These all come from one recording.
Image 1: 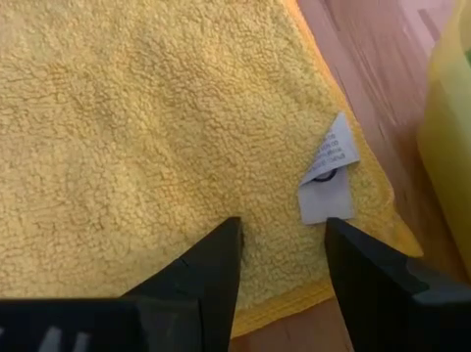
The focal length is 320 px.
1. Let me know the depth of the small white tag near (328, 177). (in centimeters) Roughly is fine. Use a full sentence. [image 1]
As far as I can tell, the small white tag near (328, 177) is 11 cm from the camera.
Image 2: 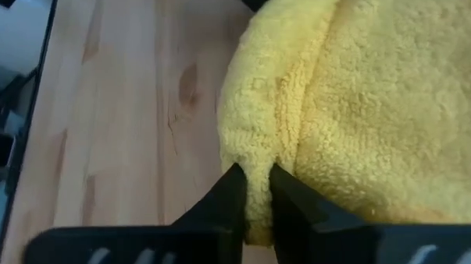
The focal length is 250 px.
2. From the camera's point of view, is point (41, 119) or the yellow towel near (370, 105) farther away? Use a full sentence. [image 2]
Comparing how far the yellow towel near (370, 105) and point (41, 119) are from the camera, the farther is point (41, 119).
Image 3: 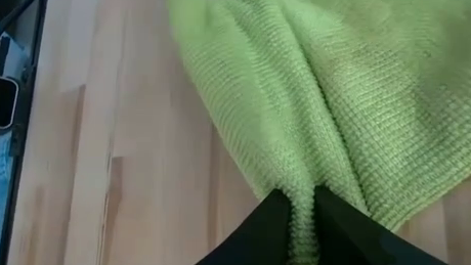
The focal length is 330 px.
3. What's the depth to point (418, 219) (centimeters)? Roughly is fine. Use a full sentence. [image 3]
Looking through the camera, point (418, 219) is about 9 cm away.
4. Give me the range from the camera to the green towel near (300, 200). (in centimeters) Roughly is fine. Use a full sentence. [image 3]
The z-distance from the camera to the green towel near (300, 200) is 10 cm.
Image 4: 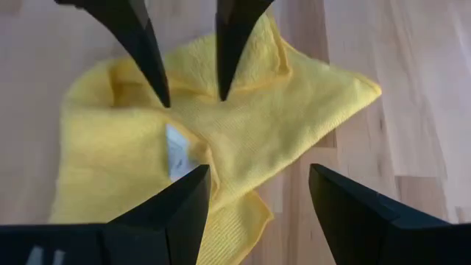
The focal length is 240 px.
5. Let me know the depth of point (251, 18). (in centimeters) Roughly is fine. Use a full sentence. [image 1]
The distance between the lens and point (251, 18) is 13 cm.
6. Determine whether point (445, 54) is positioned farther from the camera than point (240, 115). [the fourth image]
yes
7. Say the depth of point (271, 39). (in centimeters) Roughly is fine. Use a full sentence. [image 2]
Seen from the camera, point (271, 39) lies at a depth of 11 cm.
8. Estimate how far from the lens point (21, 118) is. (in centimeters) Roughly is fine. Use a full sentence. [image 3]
From where the picture was taken, point (21, 118) is about 29 cm away.
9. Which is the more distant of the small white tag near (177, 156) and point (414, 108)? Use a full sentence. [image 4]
Between the small white tag near (177, 156) and point (414, 108), the one lying at greater depth is point (414, 108).
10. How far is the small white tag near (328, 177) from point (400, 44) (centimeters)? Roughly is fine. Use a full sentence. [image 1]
The 3D distance between the small white tag near (328, 177) and point (400, 44) comes to 7 cm.
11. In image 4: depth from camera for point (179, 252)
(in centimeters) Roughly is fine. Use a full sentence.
Point (179, 252) lies at roughly 7 cm from the camera.
